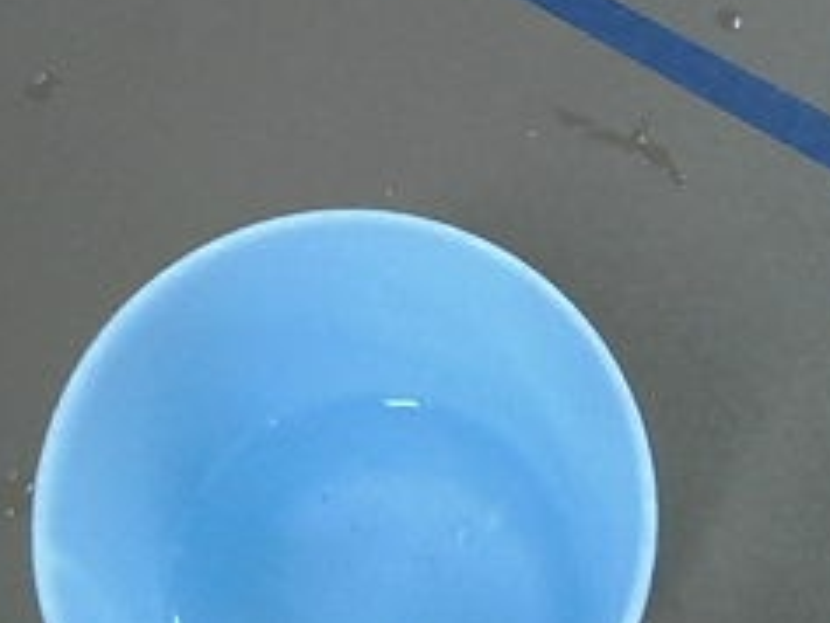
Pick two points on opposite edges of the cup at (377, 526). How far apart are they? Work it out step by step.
Physical size ≈ 7.5 cm
Edge pixels: (33, 526), (653, 526)
Size in the image = 653 − 33 = 620 px
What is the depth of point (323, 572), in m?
0.27
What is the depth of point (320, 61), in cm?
32.7
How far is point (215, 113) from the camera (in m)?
0.32
